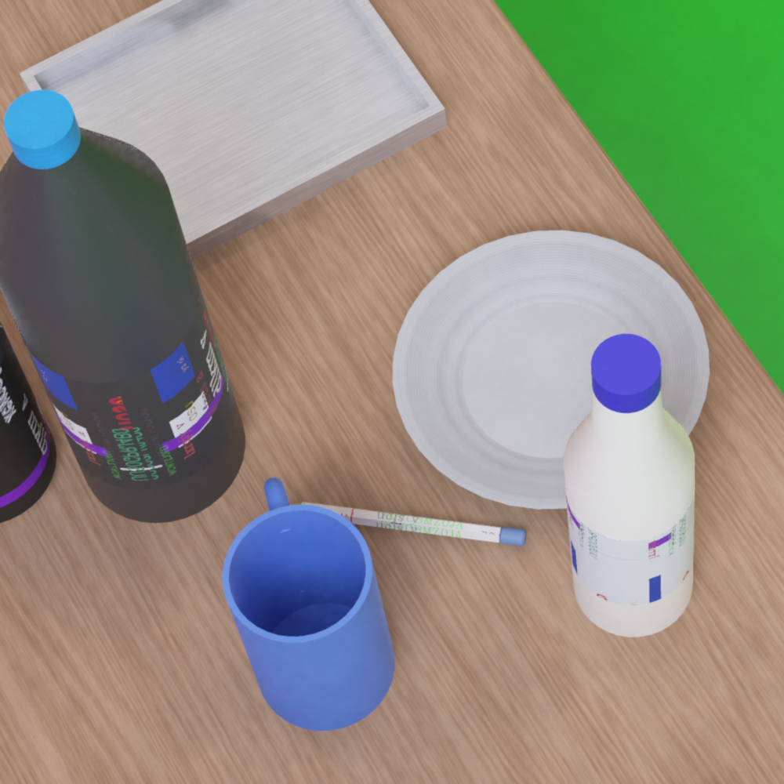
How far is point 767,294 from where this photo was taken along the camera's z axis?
2095 millimetres

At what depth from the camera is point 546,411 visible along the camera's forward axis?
1379 mm

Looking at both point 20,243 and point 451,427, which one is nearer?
point 20,243

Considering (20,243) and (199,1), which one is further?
(199,1)

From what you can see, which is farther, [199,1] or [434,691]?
[199,1]

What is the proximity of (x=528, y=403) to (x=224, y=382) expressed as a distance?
16.6 cm

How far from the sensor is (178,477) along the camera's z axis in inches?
52.54

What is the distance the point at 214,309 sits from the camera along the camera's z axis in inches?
56.36

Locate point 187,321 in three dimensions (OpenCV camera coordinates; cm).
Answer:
(-9.6, -3.3, 124.1)

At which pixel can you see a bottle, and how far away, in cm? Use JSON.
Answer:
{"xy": [630, 496], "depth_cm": 118.9}

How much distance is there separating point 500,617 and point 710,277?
32.52 inches

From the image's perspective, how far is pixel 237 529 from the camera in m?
1.37

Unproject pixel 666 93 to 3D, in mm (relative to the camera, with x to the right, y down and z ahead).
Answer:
(227, -247, 2193)

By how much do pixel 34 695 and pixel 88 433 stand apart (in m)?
0.14

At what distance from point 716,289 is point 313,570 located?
2.847ft

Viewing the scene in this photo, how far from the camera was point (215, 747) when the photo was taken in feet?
4.31

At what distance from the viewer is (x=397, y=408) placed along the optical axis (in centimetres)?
137.2

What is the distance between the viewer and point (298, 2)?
1519mm

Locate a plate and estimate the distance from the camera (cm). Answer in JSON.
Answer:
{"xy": [531, 354], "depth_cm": 139.6}
